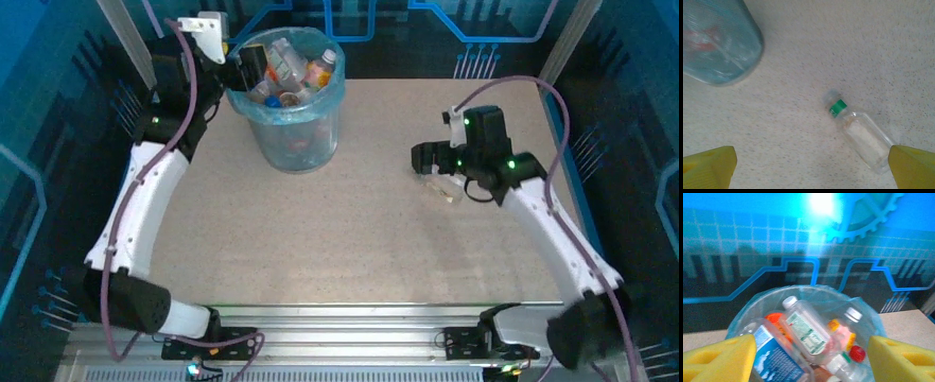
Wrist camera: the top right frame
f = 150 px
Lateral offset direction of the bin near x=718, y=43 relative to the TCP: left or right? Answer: left
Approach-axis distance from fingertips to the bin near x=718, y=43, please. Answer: approx. 22.8cm
